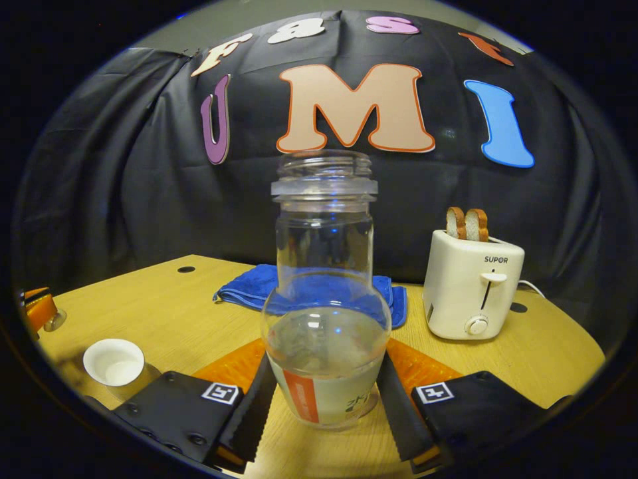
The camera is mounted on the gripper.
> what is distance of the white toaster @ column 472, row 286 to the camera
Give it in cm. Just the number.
21.7
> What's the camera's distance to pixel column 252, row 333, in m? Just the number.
0.283
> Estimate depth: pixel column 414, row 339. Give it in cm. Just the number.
26.5
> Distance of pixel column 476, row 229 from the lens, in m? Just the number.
0.289
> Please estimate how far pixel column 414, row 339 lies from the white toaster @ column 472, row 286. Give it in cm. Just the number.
12.7
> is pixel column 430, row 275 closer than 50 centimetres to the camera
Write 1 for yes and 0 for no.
1
